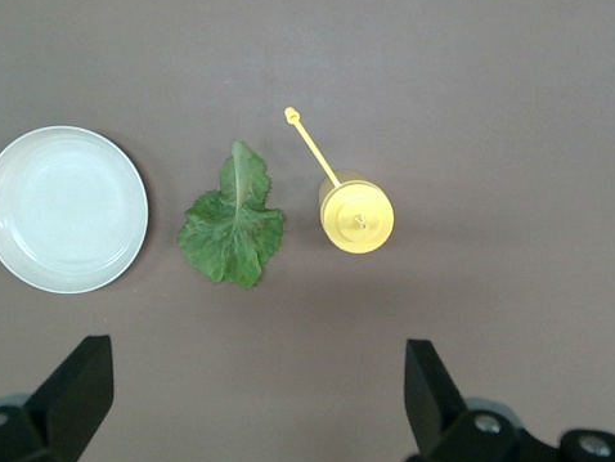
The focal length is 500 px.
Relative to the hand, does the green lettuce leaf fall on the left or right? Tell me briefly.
left

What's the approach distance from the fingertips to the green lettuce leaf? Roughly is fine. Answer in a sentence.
That'd be 16 in.

